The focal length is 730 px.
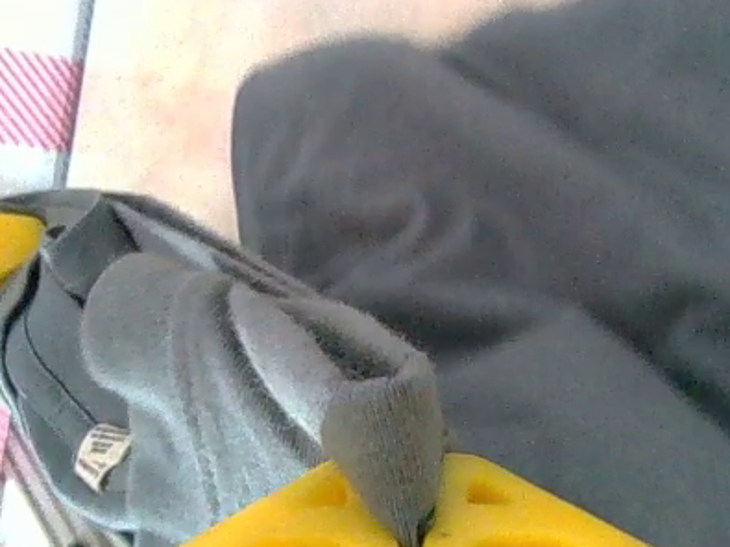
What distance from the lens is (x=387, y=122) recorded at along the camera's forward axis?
295 mm

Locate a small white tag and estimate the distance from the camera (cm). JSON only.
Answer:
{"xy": [98, 455], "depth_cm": 22.8}

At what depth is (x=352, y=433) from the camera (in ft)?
0.264

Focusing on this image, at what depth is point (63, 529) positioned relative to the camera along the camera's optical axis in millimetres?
614

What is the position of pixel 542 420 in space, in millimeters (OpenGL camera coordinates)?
(49, -40, -201)

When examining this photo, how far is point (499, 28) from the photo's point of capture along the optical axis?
26.8cm

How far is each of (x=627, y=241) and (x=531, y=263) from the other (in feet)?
0.119

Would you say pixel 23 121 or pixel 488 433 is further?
pixel 23 121

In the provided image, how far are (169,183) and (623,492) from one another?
38.3 cm

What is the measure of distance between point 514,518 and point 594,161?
0.580 ft

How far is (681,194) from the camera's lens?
21.0cm

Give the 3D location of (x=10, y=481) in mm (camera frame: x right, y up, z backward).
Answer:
(-345, -201, -733)

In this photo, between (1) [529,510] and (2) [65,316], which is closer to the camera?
(1) [529,510]

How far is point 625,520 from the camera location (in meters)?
0.180

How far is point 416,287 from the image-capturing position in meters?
0.272

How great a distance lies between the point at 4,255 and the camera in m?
0.272

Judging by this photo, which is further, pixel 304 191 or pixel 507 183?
pixel 304 191

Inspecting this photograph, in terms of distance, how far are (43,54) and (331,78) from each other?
456 millimetres
